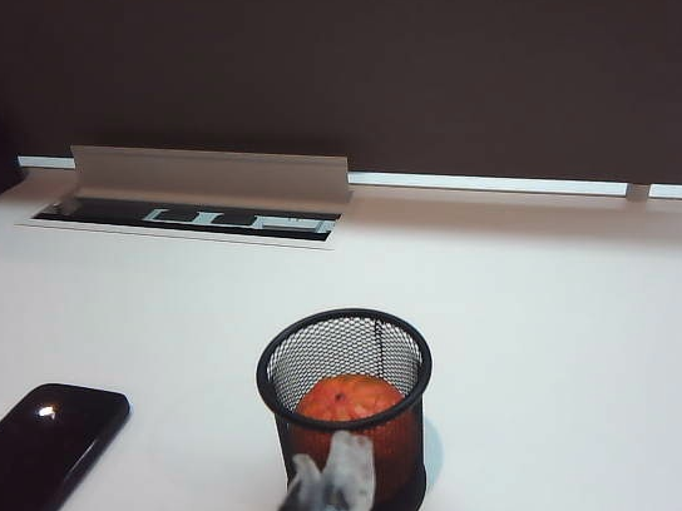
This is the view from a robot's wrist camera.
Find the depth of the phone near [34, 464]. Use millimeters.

369 millimeters

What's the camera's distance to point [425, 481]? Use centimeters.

33.9 centimeters

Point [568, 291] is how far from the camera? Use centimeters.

49.0 centimeters

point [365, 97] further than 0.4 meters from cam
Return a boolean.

true

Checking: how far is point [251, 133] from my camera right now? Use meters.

0.704 meters

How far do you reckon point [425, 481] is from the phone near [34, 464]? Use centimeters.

24.4 centimeters

